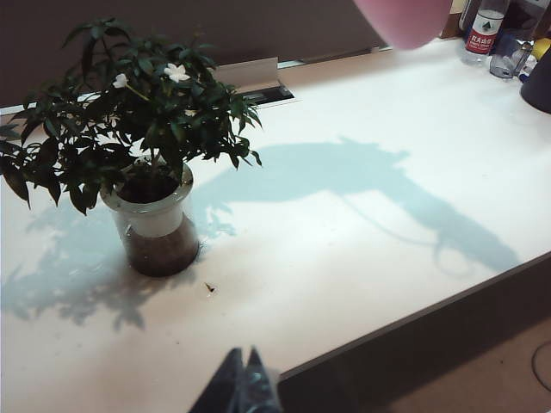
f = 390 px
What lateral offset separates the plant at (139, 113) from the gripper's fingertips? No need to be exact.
left 12 centimeters
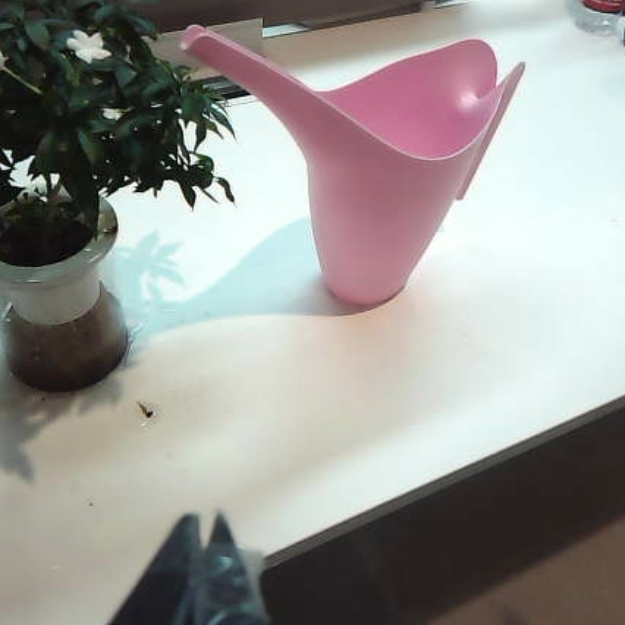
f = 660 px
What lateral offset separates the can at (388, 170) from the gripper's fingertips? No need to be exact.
right 9 centimeters
